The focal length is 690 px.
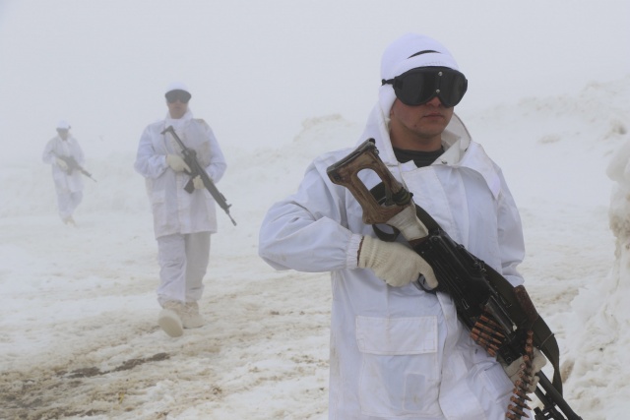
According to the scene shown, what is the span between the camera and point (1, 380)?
4.38 m

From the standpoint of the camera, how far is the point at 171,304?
5.34 m

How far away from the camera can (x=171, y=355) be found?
15.4 ft

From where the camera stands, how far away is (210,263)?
9008 mm

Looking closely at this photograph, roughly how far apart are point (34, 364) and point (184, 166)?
1.82m

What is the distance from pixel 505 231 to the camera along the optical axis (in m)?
2.06

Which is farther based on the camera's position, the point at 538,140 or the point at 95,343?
the point at 538,140

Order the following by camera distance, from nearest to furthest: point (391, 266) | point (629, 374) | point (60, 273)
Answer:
1. point (391, 266)
2. point (629, 374)
3. point (60, 273)

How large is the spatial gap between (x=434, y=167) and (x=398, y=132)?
153mm

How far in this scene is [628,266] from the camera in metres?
3.24

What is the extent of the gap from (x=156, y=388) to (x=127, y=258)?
6005mm

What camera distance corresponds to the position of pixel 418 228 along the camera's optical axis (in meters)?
1.78

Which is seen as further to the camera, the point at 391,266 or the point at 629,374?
the point at 629,374

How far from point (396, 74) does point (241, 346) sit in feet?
10.8

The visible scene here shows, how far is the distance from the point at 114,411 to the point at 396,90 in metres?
2.63

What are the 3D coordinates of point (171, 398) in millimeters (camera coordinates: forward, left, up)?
(3828, 790, -1042)

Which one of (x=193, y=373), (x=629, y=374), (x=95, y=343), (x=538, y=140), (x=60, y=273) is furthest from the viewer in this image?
(x=538, y=140)

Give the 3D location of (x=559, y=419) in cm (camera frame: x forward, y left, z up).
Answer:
(195, -69, -59)

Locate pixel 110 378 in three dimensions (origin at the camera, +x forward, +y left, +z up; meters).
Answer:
(4.30, 1.27, -1.04)

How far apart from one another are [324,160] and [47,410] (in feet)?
8.78

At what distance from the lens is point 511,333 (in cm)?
186

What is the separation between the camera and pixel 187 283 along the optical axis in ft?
18.3
